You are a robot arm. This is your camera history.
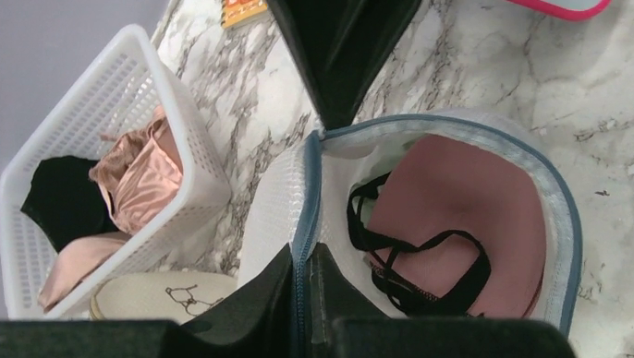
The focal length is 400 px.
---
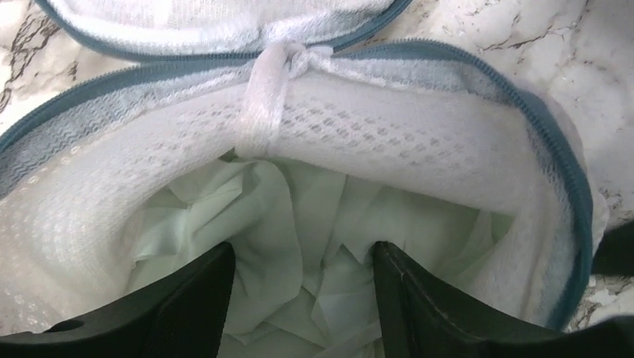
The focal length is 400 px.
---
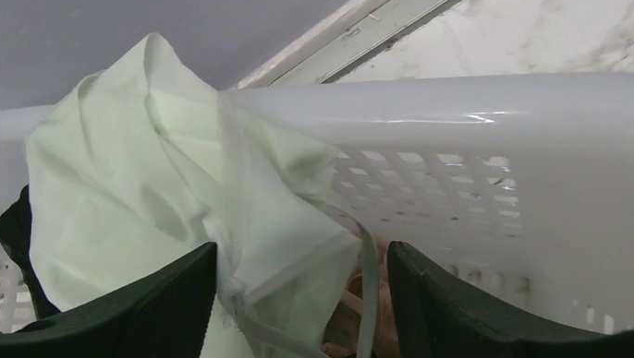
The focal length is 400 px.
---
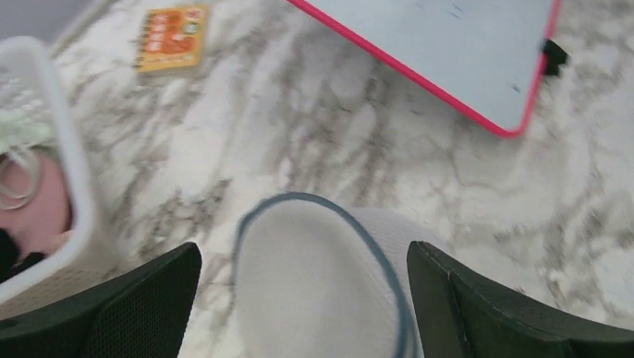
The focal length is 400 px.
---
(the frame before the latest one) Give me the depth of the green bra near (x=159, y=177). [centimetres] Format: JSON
{"result_cm": 14}

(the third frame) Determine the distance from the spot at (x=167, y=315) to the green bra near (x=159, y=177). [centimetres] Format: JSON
{"result_cm": 6}

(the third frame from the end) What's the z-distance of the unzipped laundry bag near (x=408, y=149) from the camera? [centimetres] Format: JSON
{"result_cm": 13}

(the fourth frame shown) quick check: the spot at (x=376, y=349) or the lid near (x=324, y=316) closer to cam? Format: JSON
{"result": "spot at (x=376, y=349)"}

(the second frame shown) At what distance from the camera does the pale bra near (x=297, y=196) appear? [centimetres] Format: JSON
{"result_cm": 15}

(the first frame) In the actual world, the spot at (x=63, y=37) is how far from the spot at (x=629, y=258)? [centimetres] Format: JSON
{"result_cm": 70}

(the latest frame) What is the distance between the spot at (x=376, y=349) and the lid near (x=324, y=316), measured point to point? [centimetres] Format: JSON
{"result_cm": 4}

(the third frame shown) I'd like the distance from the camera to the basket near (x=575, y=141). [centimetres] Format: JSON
{"result_cm": 7}

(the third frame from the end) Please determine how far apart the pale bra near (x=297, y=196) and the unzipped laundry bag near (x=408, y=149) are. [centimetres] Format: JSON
{"result_cm": 4}

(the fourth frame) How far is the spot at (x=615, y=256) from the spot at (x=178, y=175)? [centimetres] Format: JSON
{"result_cm": 41}

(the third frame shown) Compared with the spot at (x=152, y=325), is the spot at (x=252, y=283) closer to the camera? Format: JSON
{"result": false}

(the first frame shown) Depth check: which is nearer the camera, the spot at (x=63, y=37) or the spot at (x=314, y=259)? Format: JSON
{"result": "spot at (x=314, y=259)"}

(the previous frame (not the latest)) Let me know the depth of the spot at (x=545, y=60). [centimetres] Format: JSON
{"result_cm": 17}

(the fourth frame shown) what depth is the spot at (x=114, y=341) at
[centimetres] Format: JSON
{"result_cm": 9}

